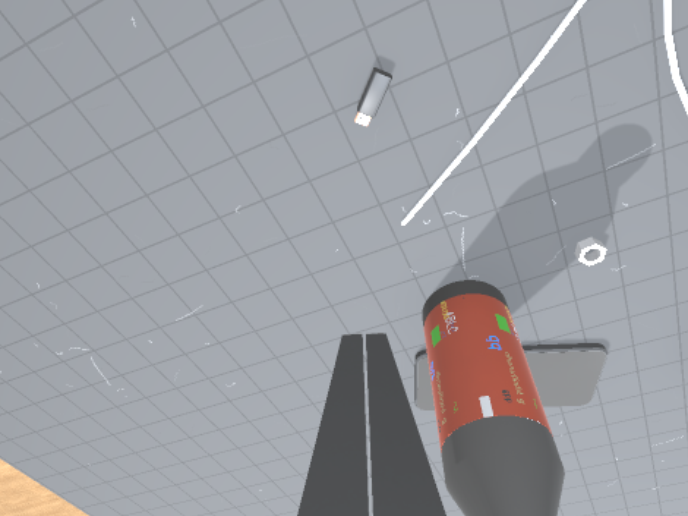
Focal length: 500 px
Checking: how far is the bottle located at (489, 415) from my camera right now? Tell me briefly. About 26.7 centimeters.
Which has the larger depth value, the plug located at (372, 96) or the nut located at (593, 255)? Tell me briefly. The nut is farther.
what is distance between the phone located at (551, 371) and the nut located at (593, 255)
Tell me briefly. Just about 11.4 centimeters.
